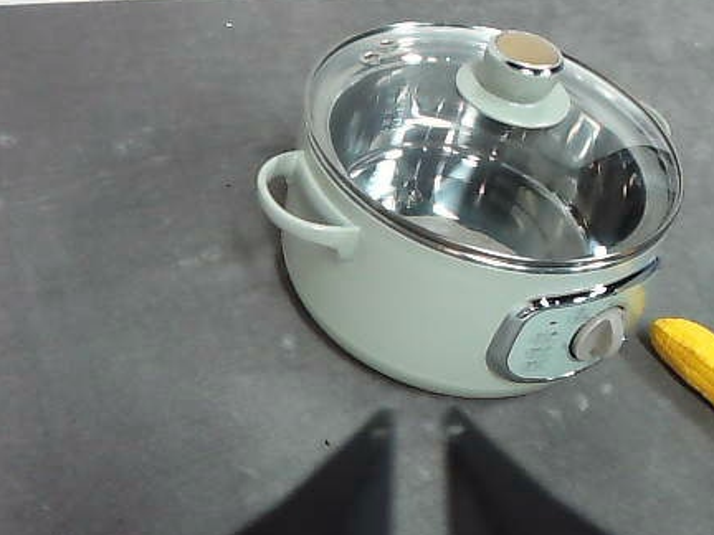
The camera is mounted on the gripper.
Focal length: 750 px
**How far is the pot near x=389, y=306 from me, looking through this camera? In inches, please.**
17 in

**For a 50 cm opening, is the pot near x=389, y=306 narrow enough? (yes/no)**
yes

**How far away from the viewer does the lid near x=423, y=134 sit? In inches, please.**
21 in

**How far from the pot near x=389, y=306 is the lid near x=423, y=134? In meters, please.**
0.17 m

